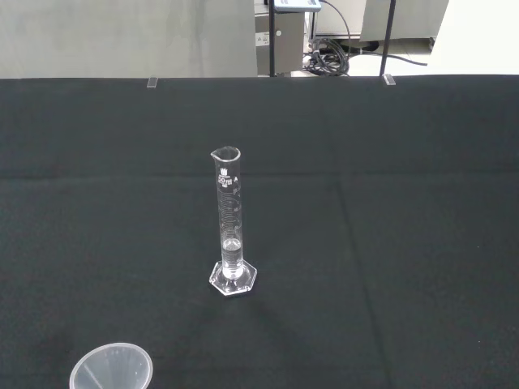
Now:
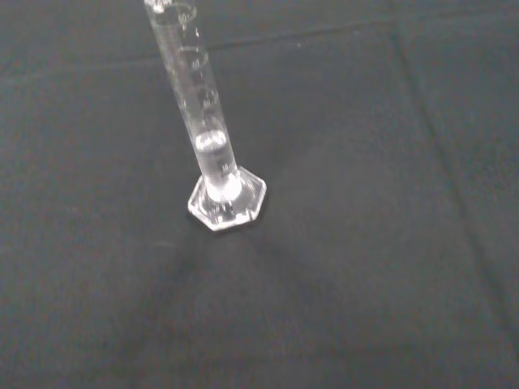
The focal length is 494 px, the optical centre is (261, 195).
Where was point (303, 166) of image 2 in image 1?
[279, 261]
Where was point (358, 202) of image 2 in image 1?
[309, 287]
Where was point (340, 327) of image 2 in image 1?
[295, 356]
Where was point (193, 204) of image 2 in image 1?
[212, 278]
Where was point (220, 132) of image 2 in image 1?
[238, 240]
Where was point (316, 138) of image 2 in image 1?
[287, 244]
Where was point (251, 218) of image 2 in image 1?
[247, 290]
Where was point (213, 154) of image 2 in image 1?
[232, 252]
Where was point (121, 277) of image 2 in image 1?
[168, 319]
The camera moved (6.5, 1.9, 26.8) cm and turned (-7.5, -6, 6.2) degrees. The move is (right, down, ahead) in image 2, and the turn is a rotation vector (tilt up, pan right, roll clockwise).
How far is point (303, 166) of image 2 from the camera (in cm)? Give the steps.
Same point in image 1: (279, 261)
Lens distortion: small
Without the rotation = (279, 261) rotated by (7.5, 6, -6.2) degrees = (334, 191)
Disparity in x = 334 - 303 = 31 px
Pixels from centre = 334 - 261 = 73 px
Depth = (focal length * move right - pixels from centre * move ahead) / disparity = (494 * 6.5 - 73 * 26.8) / 31 = (3211 - 1956.4) / 31 = 1254.6 / 31 = 40.5 cm
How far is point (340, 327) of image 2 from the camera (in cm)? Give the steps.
Same point in image 1: (295, 356)
Lens distortion: small
Without the rotation = (295, 356) rotated by (7.5, 6, -6.2) degrees = (359, 282)
Disparity in y = 282 - 327 = -45 px
Pixels from centre = 282 - 195 = 87 px
Depth = (focal length * move down - pixels from centre * move ahead) / disparity = (494 * 1.9 - 87 * 26.8) / (-45) = (938.6 - 2331.6) / (-45) = -1393 / (-45) = 31.0 cm
